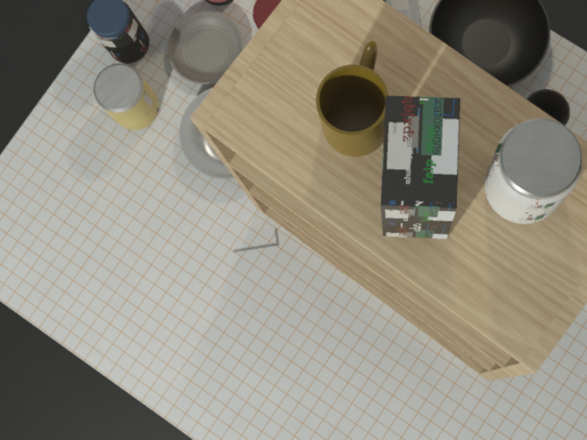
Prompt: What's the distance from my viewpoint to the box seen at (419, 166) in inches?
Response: Roughly 33.6 inches.

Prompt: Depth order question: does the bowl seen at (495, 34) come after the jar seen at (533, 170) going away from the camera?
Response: Yes.

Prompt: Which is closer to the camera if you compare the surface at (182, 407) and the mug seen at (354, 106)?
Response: The mug seen at (354, 106).

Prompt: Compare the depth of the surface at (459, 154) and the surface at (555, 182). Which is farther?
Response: The surface at (459, 154).

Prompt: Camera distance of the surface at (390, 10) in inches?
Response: Roughly 41.5 inches.

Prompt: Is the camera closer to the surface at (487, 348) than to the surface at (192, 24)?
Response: Yes.

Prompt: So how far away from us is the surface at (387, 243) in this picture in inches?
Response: Roughly 40.0 inches.

